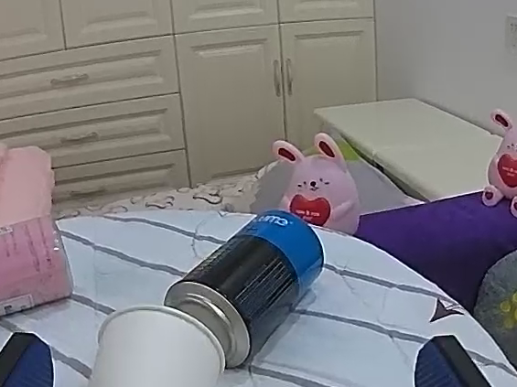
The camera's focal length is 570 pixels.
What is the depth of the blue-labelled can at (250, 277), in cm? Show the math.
Physical span: about 6.1 cm
Endpoints: (220, 246), (286, 314)
Span in the image = sqrt((286 - 220)^2 + (314 - 246)^2) = 95 px
Distance from the camera = focal length * physical span / span in the image = 570 * 6.1 / 95 = 36.6 cm
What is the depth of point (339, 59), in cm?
214.9
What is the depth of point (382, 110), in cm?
179.8
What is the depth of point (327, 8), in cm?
207.0
